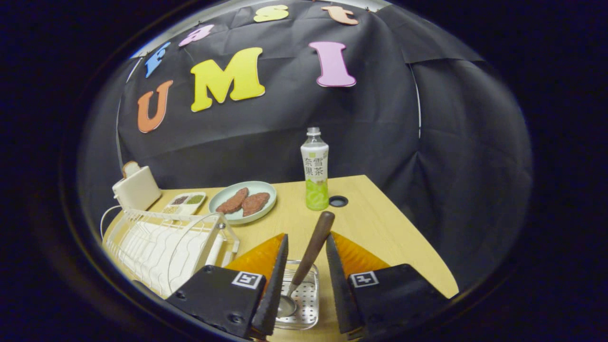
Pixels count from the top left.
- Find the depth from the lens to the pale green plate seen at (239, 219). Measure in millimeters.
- That's 304 mm.
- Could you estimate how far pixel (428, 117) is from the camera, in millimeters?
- It's 486 mm away.
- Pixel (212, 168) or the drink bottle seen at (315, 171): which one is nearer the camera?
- The closer one is the drink bottle seen at (315, 171).
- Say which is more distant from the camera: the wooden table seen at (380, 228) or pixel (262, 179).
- The farther one is pixel (262, 179).
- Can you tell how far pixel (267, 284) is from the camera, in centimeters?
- That's 6.4 cm.
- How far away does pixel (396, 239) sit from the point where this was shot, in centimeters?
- Depth: 24.0 cm.
